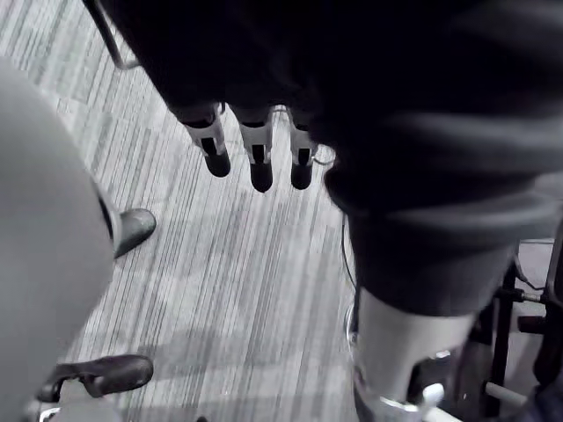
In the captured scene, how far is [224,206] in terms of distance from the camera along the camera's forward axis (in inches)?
25.59

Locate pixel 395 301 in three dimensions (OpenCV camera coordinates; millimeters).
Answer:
(30, 23, 75)

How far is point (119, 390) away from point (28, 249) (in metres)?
0.559

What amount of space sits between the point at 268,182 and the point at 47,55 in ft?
1.893

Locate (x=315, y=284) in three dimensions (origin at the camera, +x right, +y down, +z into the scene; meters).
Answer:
(0.079, 0.189, 0.793)

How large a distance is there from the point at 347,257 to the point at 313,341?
0.275 meters

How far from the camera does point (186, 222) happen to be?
612 mm

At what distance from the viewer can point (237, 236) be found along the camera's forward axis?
26.38 inches

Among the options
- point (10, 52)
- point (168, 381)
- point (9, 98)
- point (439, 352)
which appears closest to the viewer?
point (439, 352)

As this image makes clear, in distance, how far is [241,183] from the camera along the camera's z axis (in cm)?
66.7

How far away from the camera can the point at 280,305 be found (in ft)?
2.412

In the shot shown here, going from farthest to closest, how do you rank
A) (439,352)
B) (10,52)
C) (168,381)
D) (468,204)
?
(168,381) → (10,52) → (439,352) → (468,204)

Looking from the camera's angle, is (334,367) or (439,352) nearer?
(439,352)

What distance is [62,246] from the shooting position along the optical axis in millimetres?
156

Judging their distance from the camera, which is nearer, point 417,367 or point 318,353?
point 417,367

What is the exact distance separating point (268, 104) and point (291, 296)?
712 millimetres

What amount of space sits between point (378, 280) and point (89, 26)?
71.2 cm

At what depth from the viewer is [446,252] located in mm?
61

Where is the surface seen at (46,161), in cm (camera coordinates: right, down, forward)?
(-12.8, -3.2, 14.0)

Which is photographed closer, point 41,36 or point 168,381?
point 41,36

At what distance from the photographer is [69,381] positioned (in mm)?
467

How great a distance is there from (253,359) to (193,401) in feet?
0.528

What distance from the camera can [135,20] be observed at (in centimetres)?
6.5
